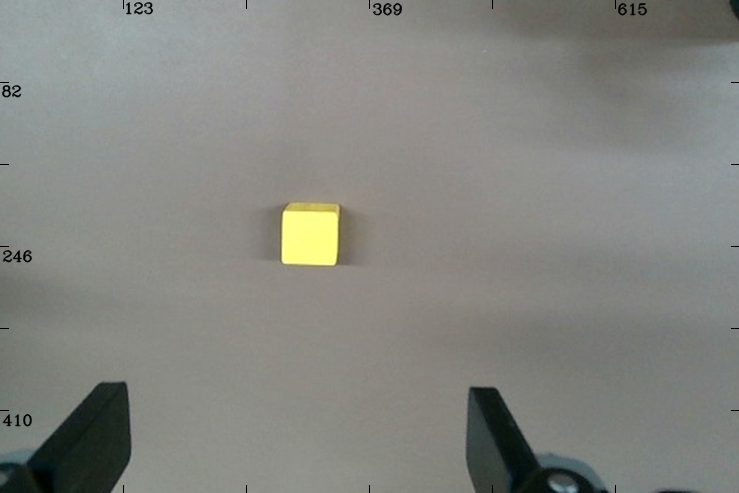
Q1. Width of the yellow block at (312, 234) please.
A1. roughly 2.1 inches

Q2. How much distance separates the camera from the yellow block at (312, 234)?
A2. roughly 20.4 inches

